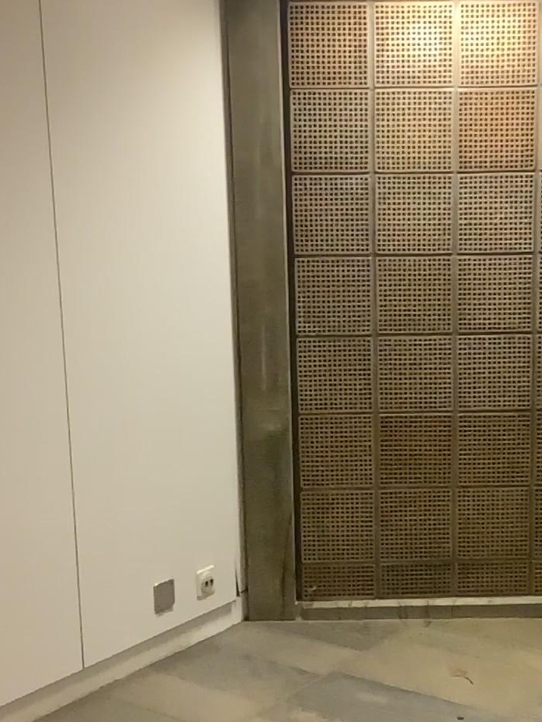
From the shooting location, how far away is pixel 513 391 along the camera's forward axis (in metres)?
3.93

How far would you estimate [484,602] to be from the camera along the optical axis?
4.04m

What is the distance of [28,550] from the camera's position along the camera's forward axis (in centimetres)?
334

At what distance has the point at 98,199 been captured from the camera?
135 inches

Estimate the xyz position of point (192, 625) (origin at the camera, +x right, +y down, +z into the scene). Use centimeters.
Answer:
(-24, 82, 384)

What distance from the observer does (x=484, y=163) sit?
382cm

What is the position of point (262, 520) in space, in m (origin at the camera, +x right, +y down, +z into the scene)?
(-0.03, 0.52, 4.05)

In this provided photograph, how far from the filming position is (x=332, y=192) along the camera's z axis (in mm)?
3876

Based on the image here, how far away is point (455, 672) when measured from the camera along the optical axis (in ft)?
11.8

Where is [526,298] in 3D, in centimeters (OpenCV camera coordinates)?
(80, -20, 388)

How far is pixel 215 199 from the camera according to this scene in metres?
3.80

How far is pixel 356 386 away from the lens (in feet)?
13.0
